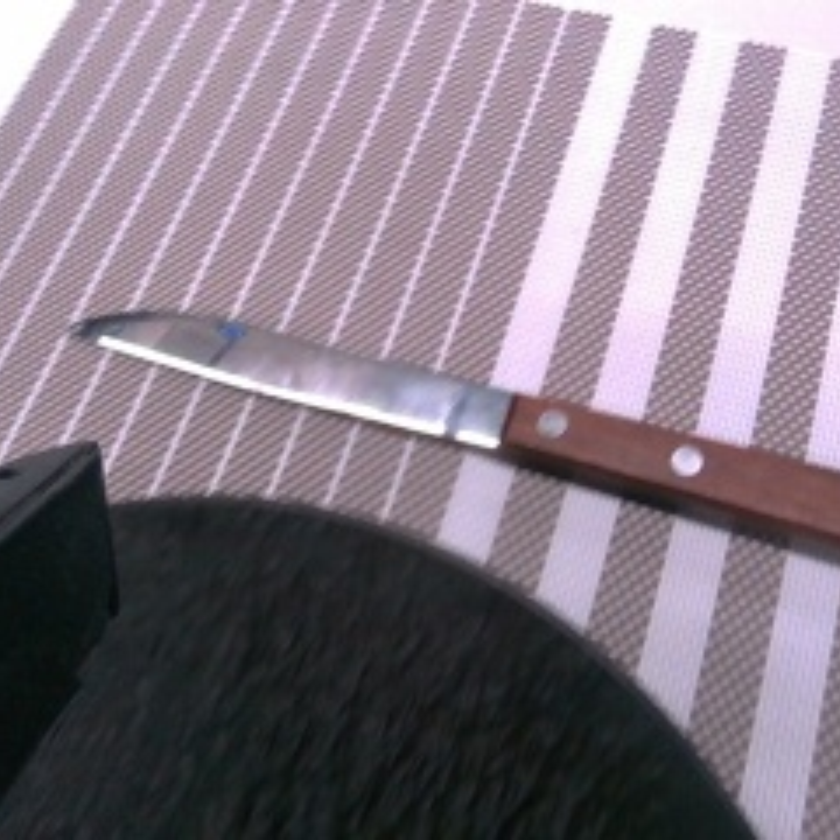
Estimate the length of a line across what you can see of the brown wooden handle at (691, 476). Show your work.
Physical span ≈ 1.4 cm
Edge pixels: (683, 506), (702, 439)
Span in pixels = √((702 − 683)² + (506 − 439)²) = 70 px
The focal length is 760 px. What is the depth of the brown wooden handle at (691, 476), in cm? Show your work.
Depth = focal length × physical span / span in pixels = 760 × 1.4 / 70 = 15.2 cm
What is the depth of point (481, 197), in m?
0.19
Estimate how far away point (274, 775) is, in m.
0.13
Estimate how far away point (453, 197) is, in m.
0.19
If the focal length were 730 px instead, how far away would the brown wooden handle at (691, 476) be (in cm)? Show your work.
Depth = focal length × physical span / span in pixels = 730 × 1.4 / 70 = 14.6 cm
